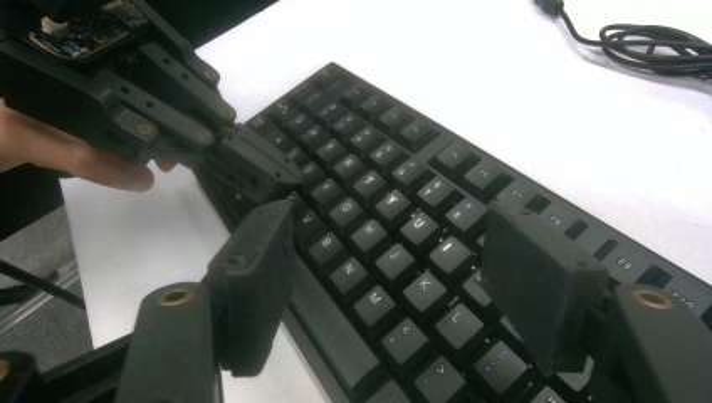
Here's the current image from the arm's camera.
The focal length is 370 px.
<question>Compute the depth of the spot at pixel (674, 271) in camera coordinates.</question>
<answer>About 13 centimetres.</answer>
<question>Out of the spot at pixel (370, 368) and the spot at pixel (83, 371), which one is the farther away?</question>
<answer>The spot at pixel (370, 368).</answer>
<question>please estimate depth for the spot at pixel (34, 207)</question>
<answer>About 115 centimetres.</answer>
